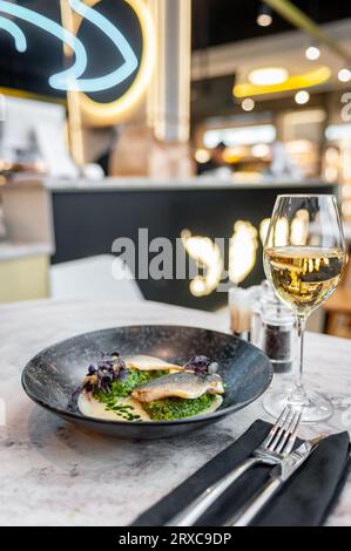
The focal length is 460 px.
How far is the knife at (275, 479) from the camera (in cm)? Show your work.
Edge pixels: (313, 439), (236, 526)
Actual span across the line of sight ≈ 12.3 cm
Span in the image = √((313 − 236)² + (526 − 439)²) = 116 px
Distance = focal length × actual span / span in the image = 460 × 12.3 / 116 = 48.8 cm
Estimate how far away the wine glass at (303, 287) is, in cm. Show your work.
Edge pixels: (304, 194), (304, 422)
Actual span across the line of sight ≈ 35.2 cm
Span in the image = 422 − 194 = 228 px
Distance = focal length × actual span / span in the image = 460 × 35.2 / 228 = 71.0 cm
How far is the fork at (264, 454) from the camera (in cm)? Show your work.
Edge pixels: (181, 526), (298, 411)
Actual span across the line of sight ≈ 18.8 cm
Span in the image = √((298 − 181)² + (526 − 411)²) = 164 px
Distance = focal length × actual span / span in the image = 460 × 18.8 / 164 = 52.7 cm
